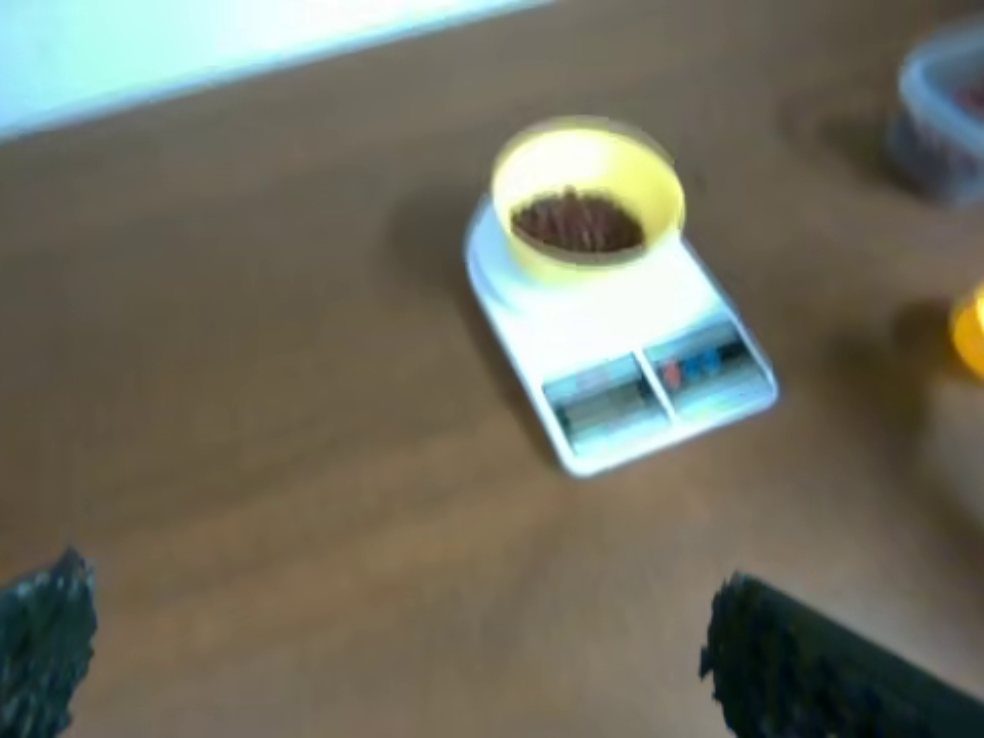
<question>In the gripper's frame of reference, is the bowl at (x=587, y=154) up or down from the jaws' axis, and how much?</question>
<answer>That's 4 millimetres up, gripper frame.</answer>
<question>Figure out whether the bowl at (x=587, y=154) lies left or right of the hand.</question>
<answer>Right, judging by the image.</answer>
<question>Along the gripper's pointing direction, how far is the fingertip plane from the bowl at (x=587, y=154)?</question>
<answer>Close to 405 millimetres.</answer>
